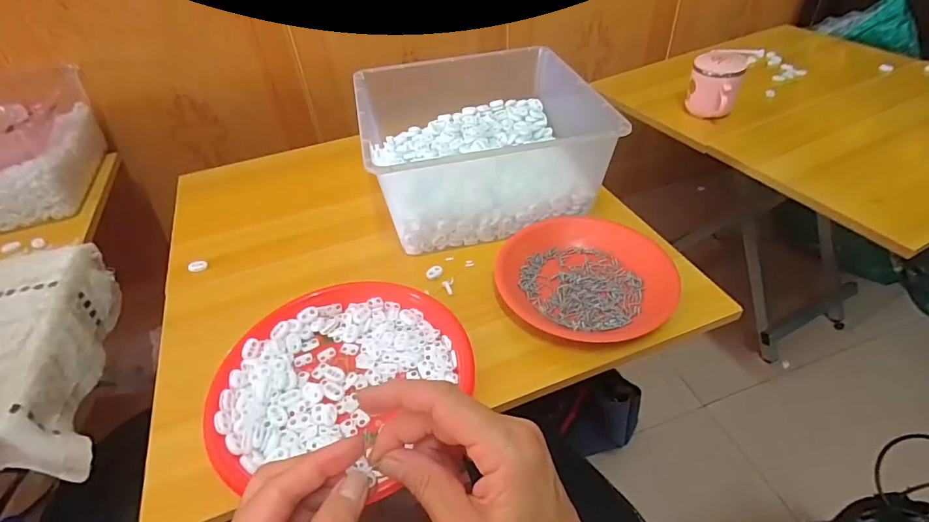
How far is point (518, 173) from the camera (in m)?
0.58
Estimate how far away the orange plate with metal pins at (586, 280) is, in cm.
54.2
